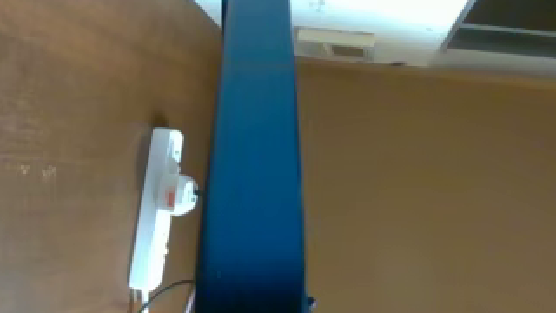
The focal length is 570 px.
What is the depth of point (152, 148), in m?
0.726
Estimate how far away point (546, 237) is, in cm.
97.7
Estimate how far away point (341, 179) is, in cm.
106.3
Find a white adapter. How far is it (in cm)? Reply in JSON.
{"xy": [167, 202], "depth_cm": 69.9}
